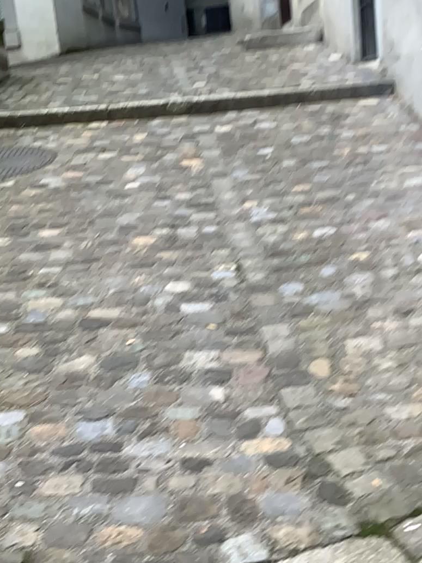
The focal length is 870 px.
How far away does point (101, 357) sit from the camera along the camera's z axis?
2529 millimetres

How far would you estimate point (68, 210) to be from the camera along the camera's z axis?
388cm

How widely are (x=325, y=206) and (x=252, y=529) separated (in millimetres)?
2095

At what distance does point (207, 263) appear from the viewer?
3.16 metres

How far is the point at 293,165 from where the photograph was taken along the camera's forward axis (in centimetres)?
429

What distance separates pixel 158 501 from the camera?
188 centimetres

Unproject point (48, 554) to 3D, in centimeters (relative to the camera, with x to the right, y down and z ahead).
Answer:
(-32, 54, 171)

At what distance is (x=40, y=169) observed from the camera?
461 cm

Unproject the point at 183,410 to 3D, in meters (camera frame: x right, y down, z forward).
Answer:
(-0.07, 0.34, 2.24)

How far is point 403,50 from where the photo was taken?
4424 mm

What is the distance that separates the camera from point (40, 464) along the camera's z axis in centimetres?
204

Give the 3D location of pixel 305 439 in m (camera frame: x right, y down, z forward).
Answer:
(0.23, 0.38, 2.07)

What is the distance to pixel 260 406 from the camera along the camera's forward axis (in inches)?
87.6
